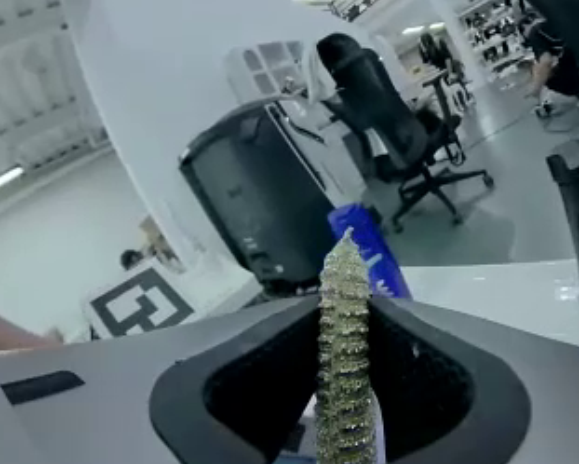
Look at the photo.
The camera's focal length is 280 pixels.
Point (337, 47) has a depth from the camera of 113 centimetres.
Between point (457, 243) and point (546, 237), the distance is 41 centimetres.
Of point (438, 349) and point (553, 228), the one sitting further away is point (553, 228).
Measured point to point, point (337, 47) and point (553, 228) are 128 centimetres apart.
